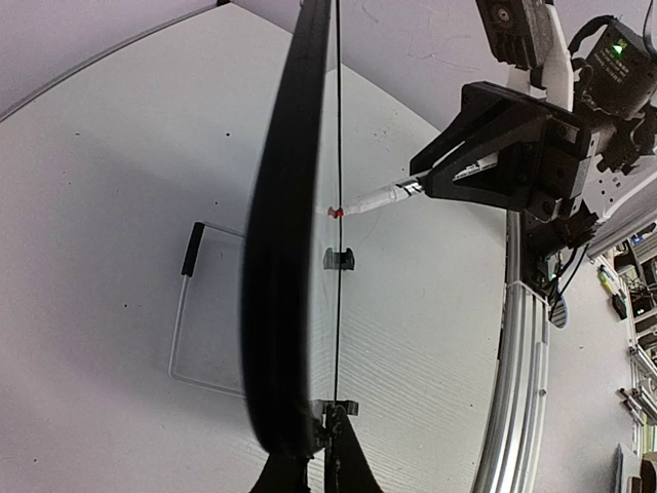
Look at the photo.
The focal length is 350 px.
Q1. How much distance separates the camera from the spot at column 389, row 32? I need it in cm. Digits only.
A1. 57.2

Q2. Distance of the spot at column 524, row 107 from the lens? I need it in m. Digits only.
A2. 0.166

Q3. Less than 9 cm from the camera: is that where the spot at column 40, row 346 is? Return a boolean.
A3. false

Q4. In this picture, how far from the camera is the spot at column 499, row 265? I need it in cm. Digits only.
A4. 52.0

